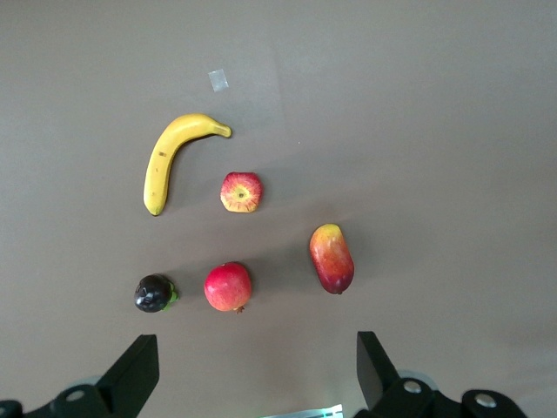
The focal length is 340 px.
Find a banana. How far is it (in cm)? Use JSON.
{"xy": [190, 126], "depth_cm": 51.6}
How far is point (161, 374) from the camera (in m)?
0.654
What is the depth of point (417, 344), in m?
0.644
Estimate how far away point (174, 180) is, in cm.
56.5
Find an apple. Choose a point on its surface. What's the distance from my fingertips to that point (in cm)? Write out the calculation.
Where the fingertips would meet: at (260, 340), depth: about 16.4 cm
Apple: at (242, 187), depth: about 51.1 cm
Ahead = object depth - fingertip depth = 51.1 - 16.4 = 34.7 cm
Right of the fingertips: about -4.8 cm
Down from the fingertips: about -10.0 cm
Distance = sqrt(ahead^2 + right^2 + down^2) = sqrt(34.7^2 + (-4.8)^2 + (-10.0)^2) = 36.4 cm
